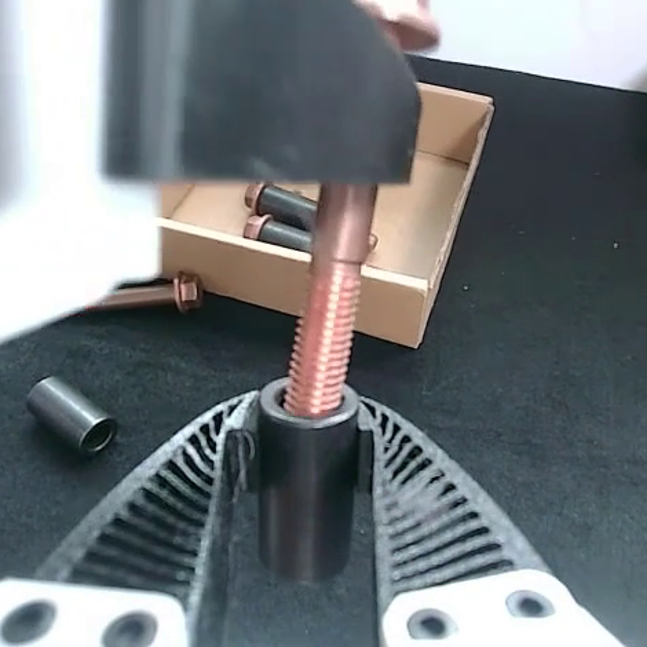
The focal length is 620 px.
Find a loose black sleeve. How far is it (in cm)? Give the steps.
Position in the image: (70, 415)
Edges: (33, 385), (107, 443)
Size in the image = √((107 - 33)² + (443 - 385)²) = 94 px
Actual size ≈ 3.8 cm
Depth = focal length · actual size / size in the image = 620 · 3.8 / 94 = 25.1 cm
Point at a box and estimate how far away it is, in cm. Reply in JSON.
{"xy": [417, 255], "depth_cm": 33.0}
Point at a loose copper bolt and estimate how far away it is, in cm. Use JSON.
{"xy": [156, 296], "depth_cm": 30.1}
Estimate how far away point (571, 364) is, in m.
0.289
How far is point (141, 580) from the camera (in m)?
0.081
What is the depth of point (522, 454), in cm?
26.0
